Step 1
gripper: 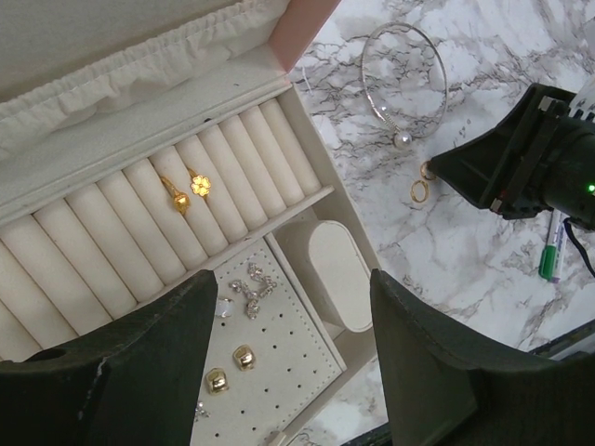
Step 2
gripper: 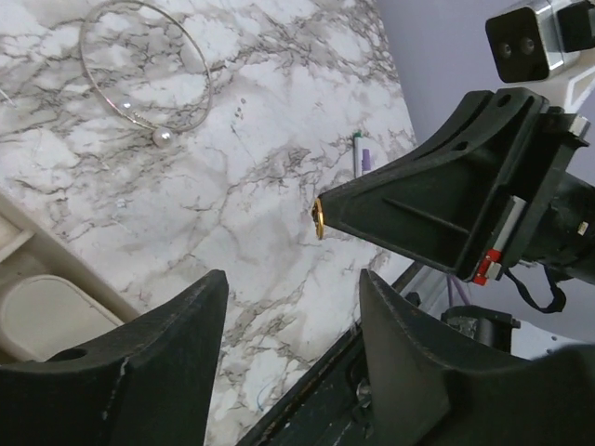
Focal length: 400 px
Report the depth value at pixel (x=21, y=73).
25.7 centimeters

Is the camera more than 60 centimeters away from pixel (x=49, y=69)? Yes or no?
no

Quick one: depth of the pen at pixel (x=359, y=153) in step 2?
52.6 centimeters

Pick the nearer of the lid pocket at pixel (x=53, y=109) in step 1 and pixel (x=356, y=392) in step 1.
the lid pocket at pixel (x=53, y=109) in step 1

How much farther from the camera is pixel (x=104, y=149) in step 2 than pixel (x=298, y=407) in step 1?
6.4 centimeters

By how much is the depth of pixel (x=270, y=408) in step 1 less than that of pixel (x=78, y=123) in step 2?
6.2 centimeters

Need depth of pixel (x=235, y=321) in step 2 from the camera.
35.0 centimeters

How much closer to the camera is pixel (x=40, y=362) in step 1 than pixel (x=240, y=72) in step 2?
33.2 centimeters

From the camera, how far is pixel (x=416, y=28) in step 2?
65.2 centimeters

